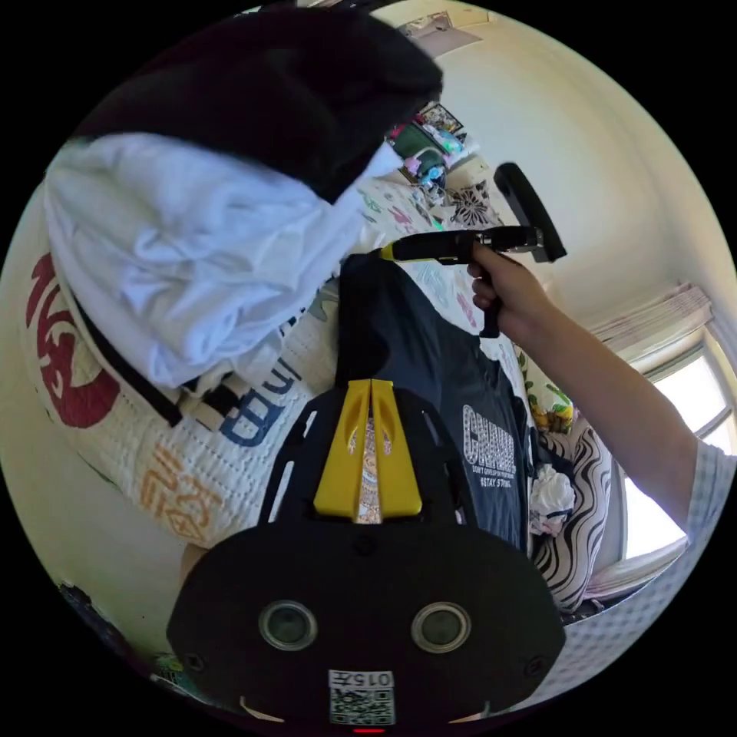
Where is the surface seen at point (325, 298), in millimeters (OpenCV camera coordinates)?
(-54, -94, 247)

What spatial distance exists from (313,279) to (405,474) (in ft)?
0.30

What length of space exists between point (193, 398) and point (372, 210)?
569mm

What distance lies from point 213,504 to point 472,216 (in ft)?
6.46

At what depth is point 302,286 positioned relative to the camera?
0.09 m

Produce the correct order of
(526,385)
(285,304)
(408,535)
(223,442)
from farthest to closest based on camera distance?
1. (526,385)
2. (223,442)
3. (285,304)
4. (408,535)

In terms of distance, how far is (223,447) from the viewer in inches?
4.62

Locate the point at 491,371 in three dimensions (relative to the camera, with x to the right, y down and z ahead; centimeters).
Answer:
(35.6, -1.4, 58.0)

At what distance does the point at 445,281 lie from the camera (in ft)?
1.95

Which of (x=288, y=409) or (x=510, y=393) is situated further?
(x=510, y=393)

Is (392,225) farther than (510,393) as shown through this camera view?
No

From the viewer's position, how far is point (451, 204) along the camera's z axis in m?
1.25

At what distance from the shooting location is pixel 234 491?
11.2cm

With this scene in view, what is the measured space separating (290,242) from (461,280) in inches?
33.89

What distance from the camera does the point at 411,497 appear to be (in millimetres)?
63

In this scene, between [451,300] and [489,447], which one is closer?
[489,447]

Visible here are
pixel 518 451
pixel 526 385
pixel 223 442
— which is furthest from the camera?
pixel 526 385

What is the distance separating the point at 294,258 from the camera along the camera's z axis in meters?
0.07

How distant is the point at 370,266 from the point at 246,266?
25.6cm

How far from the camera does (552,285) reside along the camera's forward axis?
1.59 metres

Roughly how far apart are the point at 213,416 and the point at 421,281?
18.45 inches

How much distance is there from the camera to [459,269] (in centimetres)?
84.3

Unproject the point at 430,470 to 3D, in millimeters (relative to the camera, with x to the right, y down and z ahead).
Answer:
(21, 34, 71)
